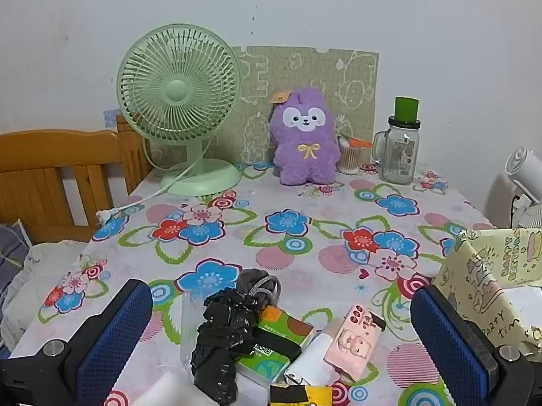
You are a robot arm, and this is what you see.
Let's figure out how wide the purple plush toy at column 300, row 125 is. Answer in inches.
approximately 4.8 inches

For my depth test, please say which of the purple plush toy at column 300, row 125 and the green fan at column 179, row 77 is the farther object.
the purple plush toy

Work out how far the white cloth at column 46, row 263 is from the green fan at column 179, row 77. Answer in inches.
approximately 18.5 inches

